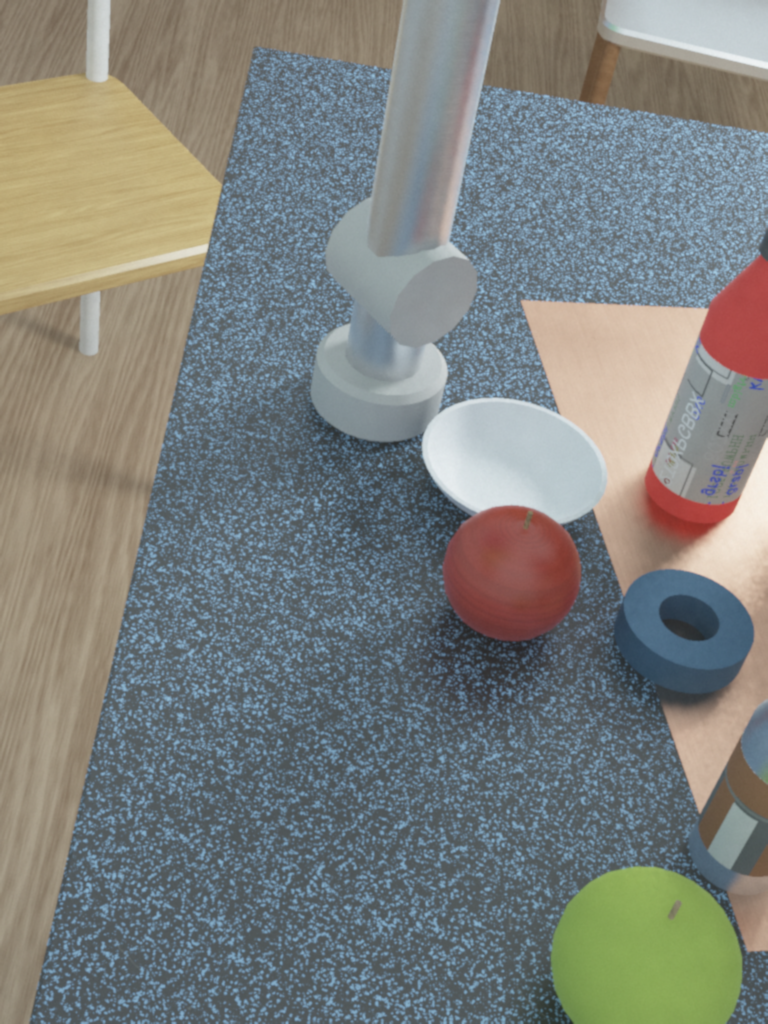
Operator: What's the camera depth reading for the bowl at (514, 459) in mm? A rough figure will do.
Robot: 852
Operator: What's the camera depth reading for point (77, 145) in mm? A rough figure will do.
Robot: 1842
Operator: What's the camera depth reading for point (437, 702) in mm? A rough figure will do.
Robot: 718
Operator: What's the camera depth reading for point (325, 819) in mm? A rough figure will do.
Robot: 659
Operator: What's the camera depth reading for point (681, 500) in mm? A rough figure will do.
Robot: 837
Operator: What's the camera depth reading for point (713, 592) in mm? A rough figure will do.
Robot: 777
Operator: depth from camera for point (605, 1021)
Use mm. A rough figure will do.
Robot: 565
